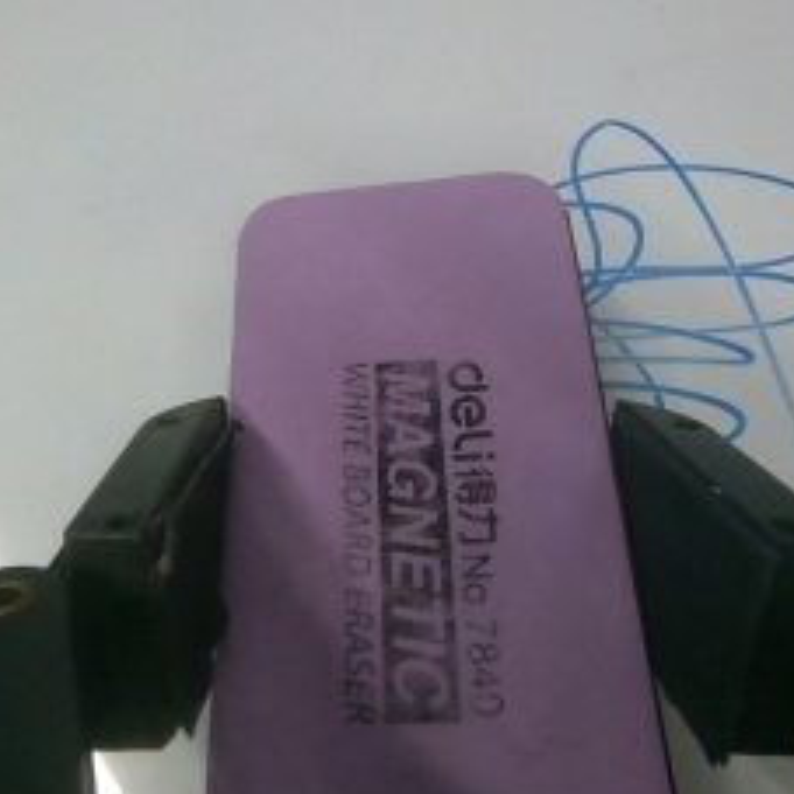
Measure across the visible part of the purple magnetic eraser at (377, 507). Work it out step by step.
Actual size ≈ 4.2 cm
Edge pixels: (229, 507), (617, 507)
Apparent size = 617 - 229 = 388 px
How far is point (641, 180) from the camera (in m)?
0.148
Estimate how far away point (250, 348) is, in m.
0.091
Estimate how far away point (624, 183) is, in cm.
14.8
